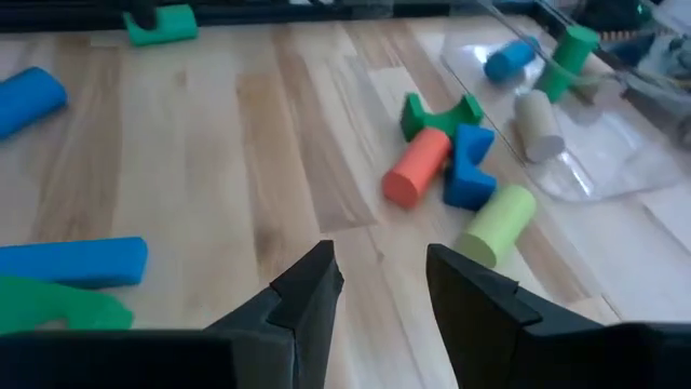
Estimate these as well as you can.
the red cylinder at <417, 166> depth value: 24.6 cm
measured distance the light green cylinder at <498, 222> to the surface at <651, 112>: 27.0 cm
the surface at <218, 23> depth estimate: 38.7 cm
depth at the surface at <145, 213>: 23.4 cm
the light green cylinder at <498, 222> camera distance: 22.4 cm
depth at the surface at <640, 159>: 31.6 cm
depth of the surface at <651, 112>: 35.5 cm
farther of the surface at <479, 136> and the surface at <157, 255>: The surface at <479, 136>
